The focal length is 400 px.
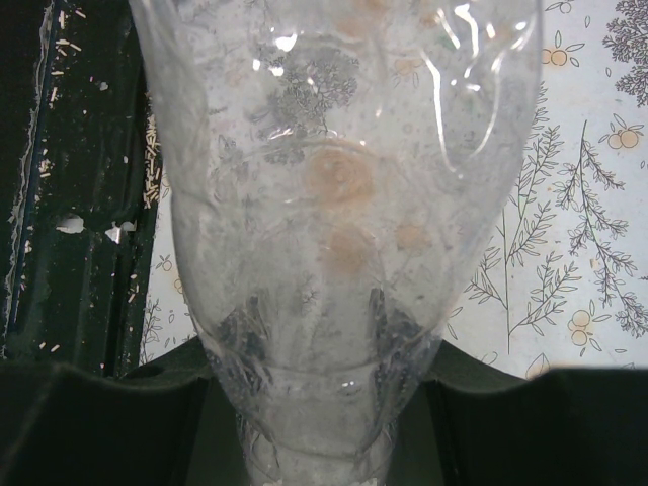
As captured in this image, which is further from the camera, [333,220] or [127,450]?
[333,220]

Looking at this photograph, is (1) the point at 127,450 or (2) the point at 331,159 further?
(2) the point at 331,159

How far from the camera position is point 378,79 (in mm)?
236

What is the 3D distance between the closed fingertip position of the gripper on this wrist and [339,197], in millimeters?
94

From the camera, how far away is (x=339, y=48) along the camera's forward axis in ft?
0.792

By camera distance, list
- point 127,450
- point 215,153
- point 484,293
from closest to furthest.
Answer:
point 127,450 → point 484,293 → point 215,153

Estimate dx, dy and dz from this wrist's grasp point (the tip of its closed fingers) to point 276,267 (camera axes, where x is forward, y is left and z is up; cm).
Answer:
(7.8, 2.6, 0.8)

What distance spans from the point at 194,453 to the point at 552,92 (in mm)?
256

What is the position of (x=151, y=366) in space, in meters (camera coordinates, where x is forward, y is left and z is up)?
(0.079, 0.035, -0.024)

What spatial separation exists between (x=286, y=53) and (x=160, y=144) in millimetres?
99

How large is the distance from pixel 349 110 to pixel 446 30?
0.074m

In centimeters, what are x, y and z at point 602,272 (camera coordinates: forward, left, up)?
(21.5, -15.2, -1.4)

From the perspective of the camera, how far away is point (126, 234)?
0.811 feet

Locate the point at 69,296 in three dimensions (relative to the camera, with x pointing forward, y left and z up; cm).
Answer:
(24.1, 15.6, -3.0)

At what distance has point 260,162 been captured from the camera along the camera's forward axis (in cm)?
23.7

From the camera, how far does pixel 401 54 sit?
23.6 cm

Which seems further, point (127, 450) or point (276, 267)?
point (276, 267)

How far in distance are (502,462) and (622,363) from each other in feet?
0.720

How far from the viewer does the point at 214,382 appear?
7.1 cm

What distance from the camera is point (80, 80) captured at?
0.256 metres

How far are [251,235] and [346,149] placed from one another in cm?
7.5

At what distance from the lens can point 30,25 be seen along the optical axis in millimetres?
258

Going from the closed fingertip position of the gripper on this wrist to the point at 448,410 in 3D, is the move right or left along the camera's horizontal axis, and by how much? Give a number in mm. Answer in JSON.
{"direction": "right", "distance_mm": 17}

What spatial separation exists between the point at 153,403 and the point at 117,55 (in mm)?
281

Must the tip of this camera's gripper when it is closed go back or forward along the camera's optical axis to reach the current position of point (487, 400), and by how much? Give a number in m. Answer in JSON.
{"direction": "back", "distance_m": 0.105}

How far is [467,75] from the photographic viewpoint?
23.0cm

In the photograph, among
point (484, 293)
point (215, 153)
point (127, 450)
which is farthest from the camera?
point (215, 153)
